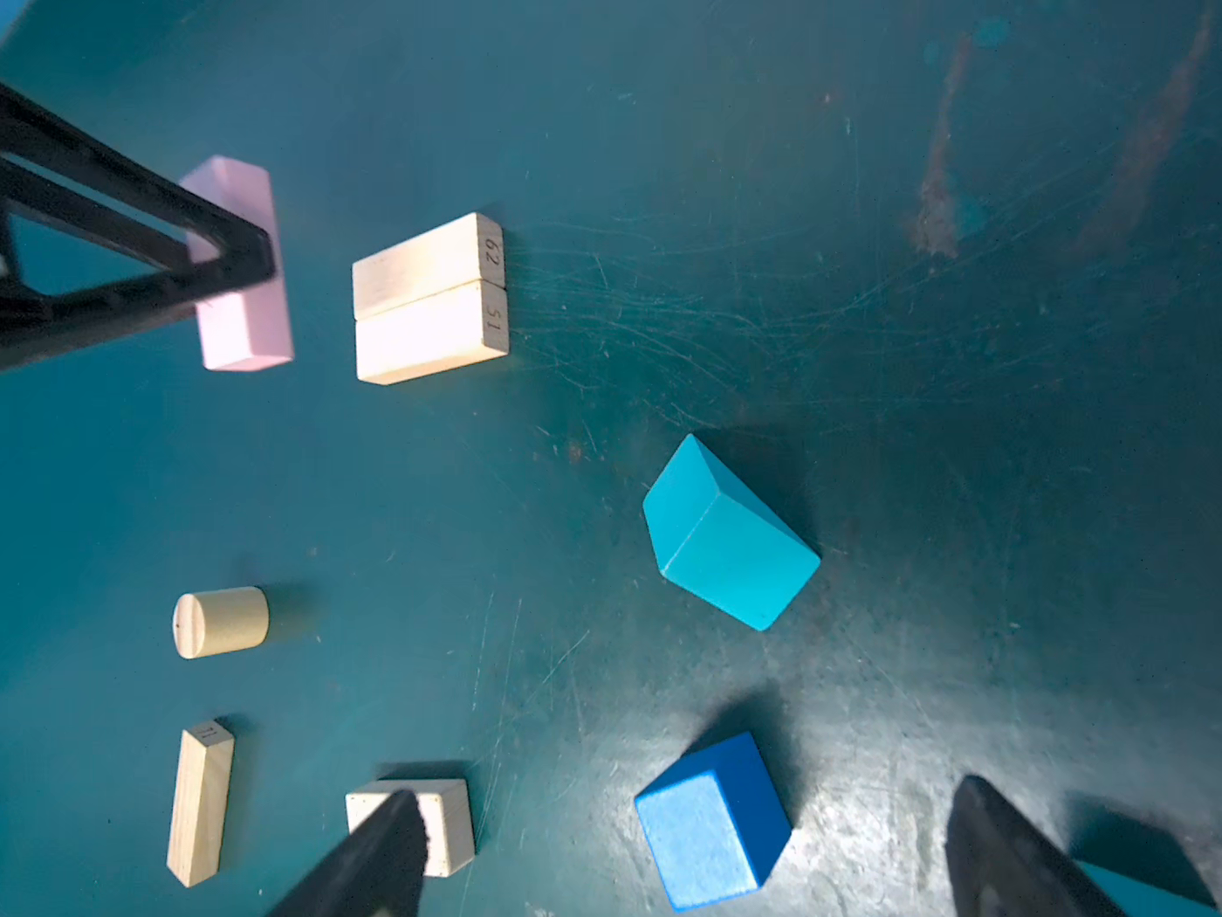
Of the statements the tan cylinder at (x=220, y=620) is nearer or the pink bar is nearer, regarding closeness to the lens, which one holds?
the pink bar is nearer
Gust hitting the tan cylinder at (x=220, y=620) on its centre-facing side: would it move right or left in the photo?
left
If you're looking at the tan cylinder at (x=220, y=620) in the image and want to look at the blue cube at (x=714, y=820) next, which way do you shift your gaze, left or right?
right
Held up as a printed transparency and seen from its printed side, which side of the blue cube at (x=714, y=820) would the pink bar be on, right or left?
left
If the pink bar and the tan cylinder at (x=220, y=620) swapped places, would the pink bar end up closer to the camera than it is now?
no
